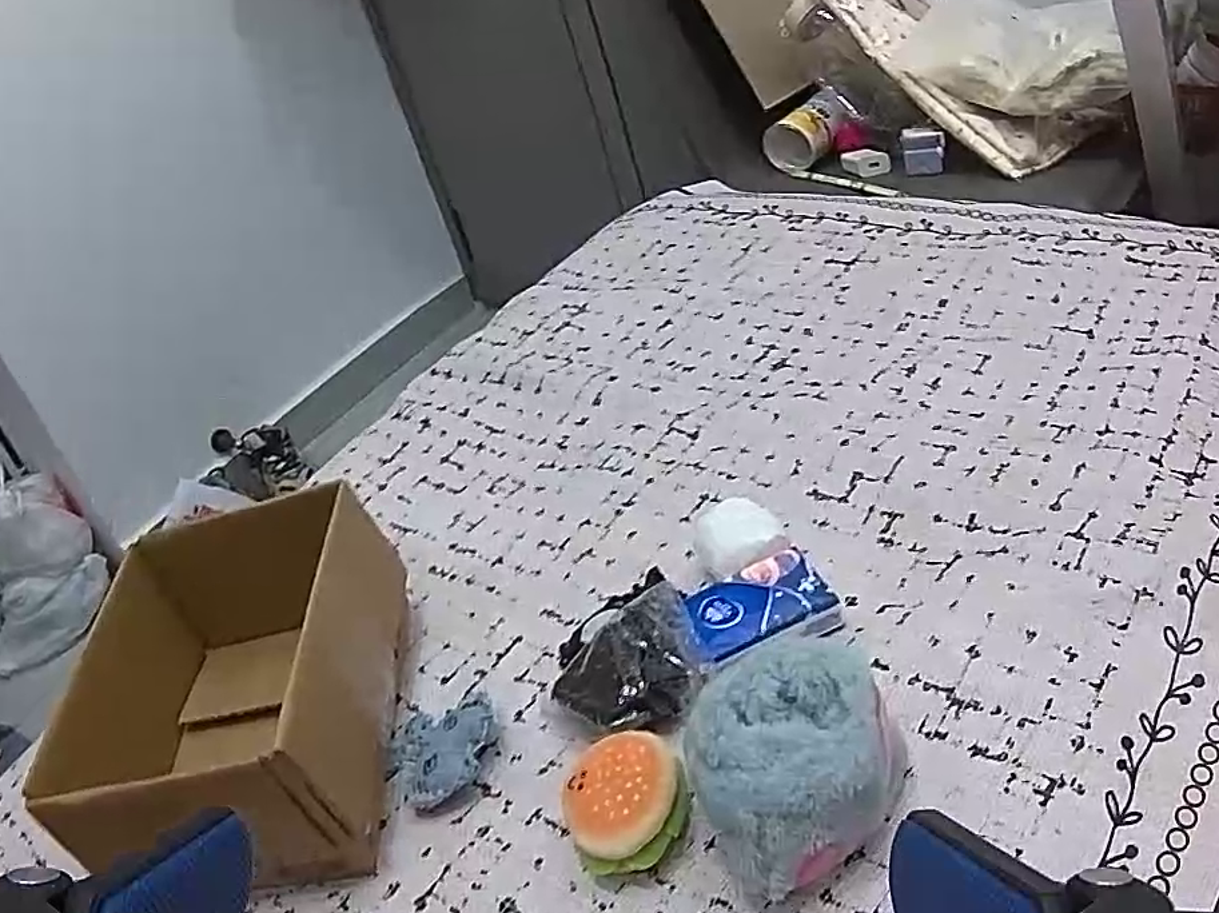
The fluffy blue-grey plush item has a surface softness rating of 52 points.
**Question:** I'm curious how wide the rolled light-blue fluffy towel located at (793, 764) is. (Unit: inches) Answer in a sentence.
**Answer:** I'd estimate 3.1 in.

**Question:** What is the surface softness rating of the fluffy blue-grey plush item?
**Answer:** Its surface softness rating is 52 points.

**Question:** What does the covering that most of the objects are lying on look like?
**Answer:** They are lying on a pale cloth with a pattern of dark broken lines and a leafy vine border.

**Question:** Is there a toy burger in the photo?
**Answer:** Yes, there is.

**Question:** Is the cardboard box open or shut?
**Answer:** The cardboard box is open at the top.

